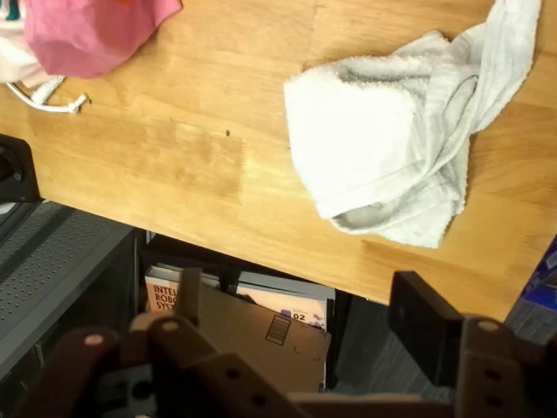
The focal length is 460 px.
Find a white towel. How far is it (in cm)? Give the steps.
Pixel: (385, 112)
Edge pixels: (404, 46), (463, 208)
Size in the image = √((463 - 404)² + (208 - 46)²) = 172 px
True size ≈ 13.2 cm
Depth = focal length × true size / size in the image = 460 × 13.2 / 172 = 35.3 cm
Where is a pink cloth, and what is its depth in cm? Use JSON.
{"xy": [86, 33], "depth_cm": 35.3}
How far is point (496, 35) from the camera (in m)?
0.31
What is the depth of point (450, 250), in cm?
44.6
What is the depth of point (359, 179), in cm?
36.3
